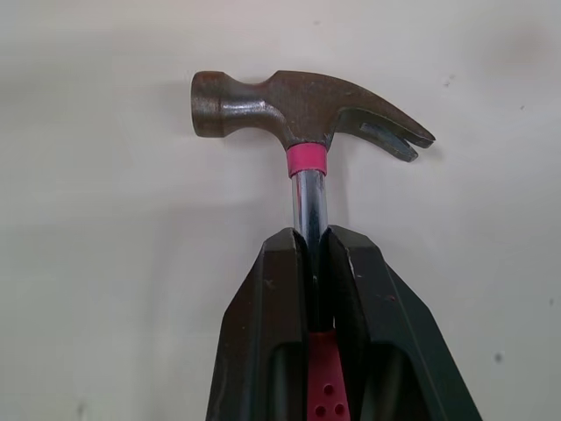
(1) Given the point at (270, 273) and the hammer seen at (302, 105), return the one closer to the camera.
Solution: point at (270, 273)
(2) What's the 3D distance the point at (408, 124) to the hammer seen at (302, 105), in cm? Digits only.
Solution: 3.4
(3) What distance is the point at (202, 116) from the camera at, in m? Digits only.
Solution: 0.108
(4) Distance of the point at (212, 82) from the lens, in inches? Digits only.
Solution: 4.2
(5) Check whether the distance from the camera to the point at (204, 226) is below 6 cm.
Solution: no
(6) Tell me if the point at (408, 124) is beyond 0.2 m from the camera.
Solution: no
